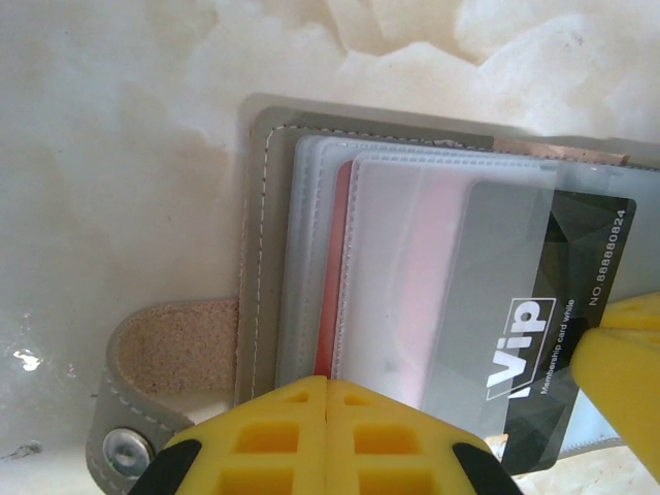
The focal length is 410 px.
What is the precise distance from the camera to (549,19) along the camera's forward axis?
0.099 metres

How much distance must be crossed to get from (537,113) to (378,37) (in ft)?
0.160

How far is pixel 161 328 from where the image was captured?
0.088m

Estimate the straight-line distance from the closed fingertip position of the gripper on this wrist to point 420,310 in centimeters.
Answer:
3.0

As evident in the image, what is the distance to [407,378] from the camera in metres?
0.099

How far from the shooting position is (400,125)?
9.4cm

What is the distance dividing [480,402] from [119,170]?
0.342 ft

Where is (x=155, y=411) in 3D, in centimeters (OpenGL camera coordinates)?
(-3.2, -3.1, -7.7)

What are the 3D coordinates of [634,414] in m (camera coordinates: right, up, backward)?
(0.073, -0.038, -0.094)

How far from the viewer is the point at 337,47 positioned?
0.085 meters

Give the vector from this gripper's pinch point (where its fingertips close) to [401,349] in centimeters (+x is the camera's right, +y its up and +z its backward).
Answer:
(1.8, 1.1, -0.2)

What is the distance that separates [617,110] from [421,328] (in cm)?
8.5

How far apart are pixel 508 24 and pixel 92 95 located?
0.307 feet

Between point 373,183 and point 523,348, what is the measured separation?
0.211 feet

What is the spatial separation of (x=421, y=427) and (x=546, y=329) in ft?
0.198

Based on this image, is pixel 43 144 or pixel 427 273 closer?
pixel 43 144

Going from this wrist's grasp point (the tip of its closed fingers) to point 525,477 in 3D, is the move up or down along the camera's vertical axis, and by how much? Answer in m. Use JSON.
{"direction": "down", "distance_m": 0.046}

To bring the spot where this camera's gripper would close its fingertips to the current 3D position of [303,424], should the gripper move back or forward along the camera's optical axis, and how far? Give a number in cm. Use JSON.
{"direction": "back", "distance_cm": 2.4}

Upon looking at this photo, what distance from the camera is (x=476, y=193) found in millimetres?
92

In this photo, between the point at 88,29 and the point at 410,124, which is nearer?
the point at 88,29

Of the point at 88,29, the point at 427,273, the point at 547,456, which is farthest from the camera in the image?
the point at 547,456

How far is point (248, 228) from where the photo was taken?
88mm

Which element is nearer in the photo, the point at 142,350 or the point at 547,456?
the point at 142,350

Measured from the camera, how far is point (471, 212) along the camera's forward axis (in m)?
0.093

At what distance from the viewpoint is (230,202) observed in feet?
0.283

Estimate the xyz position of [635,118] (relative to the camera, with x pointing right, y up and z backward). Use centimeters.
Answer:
(9.1, 3.9, -11.7)

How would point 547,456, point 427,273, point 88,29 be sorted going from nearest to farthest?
1. point 88,29
2. point 427,273
3. point 547,456
